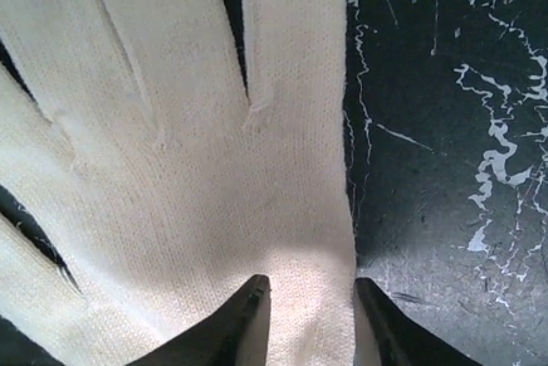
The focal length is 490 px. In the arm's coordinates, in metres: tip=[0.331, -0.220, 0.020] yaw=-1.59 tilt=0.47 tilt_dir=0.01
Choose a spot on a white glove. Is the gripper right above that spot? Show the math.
White glove: pixel (174, 184)
Going straight down, the gripper lands at: (311, 275)
Offset right in the picture ≈ -0.041 m
Offset up in the picture ≈ 0.030 m
Picture right, in the arm's axes = (cos(yaw), sin(yaw)) = (cos(-1.59), sin(-1.59)) = (-0.019, -1.000)
Picture up, in the arm's axes = (-sin(yaw), cos(yaw)) = (1.000, -0.019)
Move = offset right × picture right + offset up × picture up = -0.041 × (-0.019, -1.000) + 0.030 × (1.000, -0.019) = (0.031, 0.040) m
Goal = tip + move = (0.331, -0.220) + (0.031, 0.040) = (0.362, -0.180) m
Length of the move = √(0.031² + 0.040²) = 0.051 m
Lined up (within 0.02 m)? 0.051 ≥ 0.02, so no
